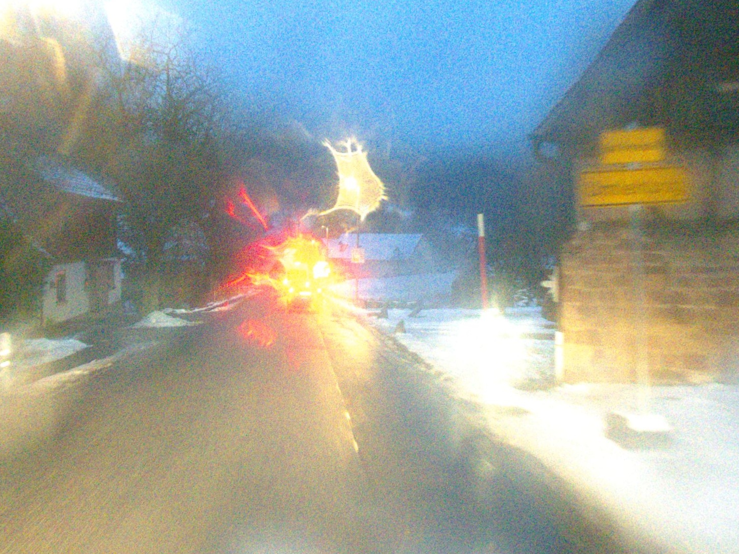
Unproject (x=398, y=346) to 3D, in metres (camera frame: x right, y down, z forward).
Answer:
(0.67, 1.57, 19.40)

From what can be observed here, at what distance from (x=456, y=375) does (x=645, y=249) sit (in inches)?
138

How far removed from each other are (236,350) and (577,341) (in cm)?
776

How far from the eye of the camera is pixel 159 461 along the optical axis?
23.7ft

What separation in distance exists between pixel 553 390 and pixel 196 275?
40694 mm

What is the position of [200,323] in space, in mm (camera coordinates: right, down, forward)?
(-6199, 1636, 29710)

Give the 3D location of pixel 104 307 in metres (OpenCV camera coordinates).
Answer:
(-12.26, 1.35, 37.31)

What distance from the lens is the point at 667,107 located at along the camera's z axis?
1137cm

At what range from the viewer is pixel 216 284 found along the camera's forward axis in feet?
222

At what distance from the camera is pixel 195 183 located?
2941 cm

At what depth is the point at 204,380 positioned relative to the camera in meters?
13.0

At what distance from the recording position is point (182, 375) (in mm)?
13897

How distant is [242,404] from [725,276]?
6772 mm

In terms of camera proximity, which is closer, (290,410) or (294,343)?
(290,410)

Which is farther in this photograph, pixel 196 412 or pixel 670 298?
pixel 670 298

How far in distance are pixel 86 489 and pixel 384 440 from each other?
120 inches

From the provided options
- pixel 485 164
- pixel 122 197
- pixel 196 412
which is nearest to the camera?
pixel 196 412

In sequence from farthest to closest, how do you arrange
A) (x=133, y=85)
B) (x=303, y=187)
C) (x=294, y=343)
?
1. (x=303, y=187)
2. (x=294, y=343)
3. (x=133, y=85)

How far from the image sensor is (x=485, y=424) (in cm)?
921

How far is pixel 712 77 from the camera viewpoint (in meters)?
11.5

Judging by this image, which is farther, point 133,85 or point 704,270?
point 133,85

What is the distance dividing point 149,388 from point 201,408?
229 centimetres

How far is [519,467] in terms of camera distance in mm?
7550
